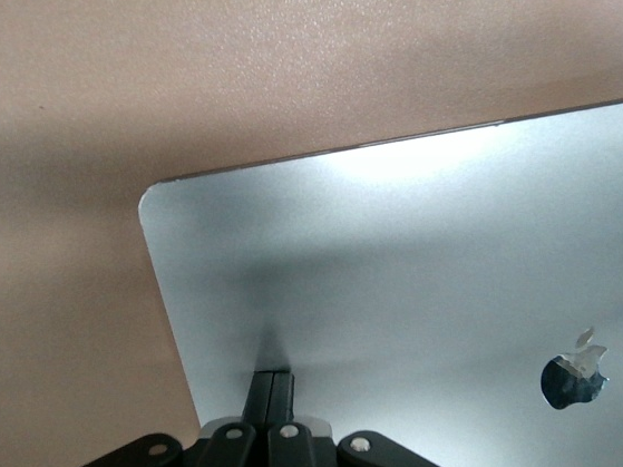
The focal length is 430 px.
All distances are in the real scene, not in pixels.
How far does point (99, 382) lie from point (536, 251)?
0.173 meters

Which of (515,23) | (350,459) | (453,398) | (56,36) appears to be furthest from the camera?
(453,398)

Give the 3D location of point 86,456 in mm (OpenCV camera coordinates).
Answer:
(-90, 90, 169)

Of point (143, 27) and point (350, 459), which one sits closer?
point (350, 459)

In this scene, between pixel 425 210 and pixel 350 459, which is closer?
pixel 350 459

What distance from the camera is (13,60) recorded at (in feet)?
0.409

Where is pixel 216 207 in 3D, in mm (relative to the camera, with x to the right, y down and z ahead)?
(-31, -8, 141)

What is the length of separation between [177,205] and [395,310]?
8.7 centimetres

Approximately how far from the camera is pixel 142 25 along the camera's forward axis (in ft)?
0.418

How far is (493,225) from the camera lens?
0.159 metres

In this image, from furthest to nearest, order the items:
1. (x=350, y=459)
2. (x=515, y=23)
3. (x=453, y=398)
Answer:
(x=453, y=398), (x=515, y=23), (x=350, y=459)

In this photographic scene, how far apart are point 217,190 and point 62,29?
0.212 feet

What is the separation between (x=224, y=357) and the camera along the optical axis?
0.516ft

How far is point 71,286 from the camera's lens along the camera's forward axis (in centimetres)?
14.8

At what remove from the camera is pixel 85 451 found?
16.9cm

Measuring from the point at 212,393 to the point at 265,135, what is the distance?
98 millimetres

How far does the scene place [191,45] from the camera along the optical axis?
0.131m

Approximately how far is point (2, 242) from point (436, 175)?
0.484ft

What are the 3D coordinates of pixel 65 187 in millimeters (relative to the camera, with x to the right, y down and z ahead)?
(-80, -15, 138)

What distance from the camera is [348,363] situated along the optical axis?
16.7 centimetres

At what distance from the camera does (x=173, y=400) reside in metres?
0.168

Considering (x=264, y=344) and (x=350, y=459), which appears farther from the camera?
(x=264, y=344)

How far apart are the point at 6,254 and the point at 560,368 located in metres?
0.219
